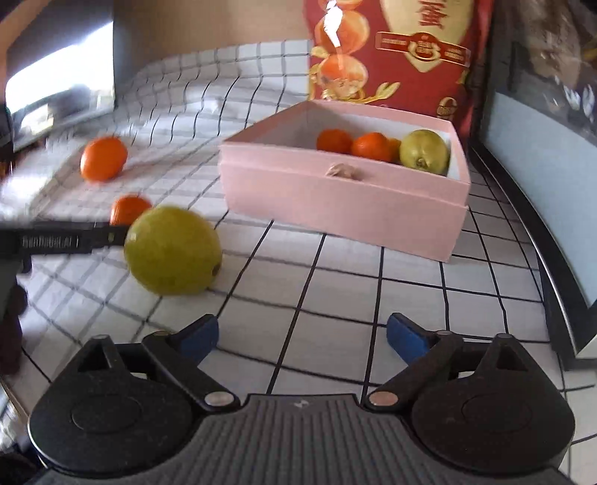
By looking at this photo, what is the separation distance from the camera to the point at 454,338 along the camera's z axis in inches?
3.19

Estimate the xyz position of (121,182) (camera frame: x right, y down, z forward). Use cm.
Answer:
(-26.2, -9.7, 33.3)

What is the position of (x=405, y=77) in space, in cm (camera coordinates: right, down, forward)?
(13.2, -22.1, 28.8)

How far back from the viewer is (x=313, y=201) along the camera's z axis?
0.211 metres

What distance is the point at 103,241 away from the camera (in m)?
0.157

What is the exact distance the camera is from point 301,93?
1.470 feet

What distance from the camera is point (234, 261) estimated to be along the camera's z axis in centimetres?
20.5

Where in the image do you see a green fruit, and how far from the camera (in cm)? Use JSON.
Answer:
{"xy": [424, 151], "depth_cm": 25.9}

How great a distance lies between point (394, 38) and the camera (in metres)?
0.262

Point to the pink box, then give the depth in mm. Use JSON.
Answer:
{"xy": [336, 194], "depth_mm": 199}

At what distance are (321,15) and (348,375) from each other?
17.00 inches

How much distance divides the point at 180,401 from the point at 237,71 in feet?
1.845

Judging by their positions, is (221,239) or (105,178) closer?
(221,239)

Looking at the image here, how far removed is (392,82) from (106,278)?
0.387 metres

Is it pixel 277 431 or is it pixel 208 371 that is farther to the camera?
pixel 208 371

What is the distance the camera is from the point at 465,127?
30.9 centimetres

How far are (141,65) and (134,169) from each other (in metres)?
0.346

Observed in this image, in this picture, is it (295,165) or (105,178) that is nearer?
(295,165)

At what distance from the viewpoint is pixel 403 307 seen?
0.548ft
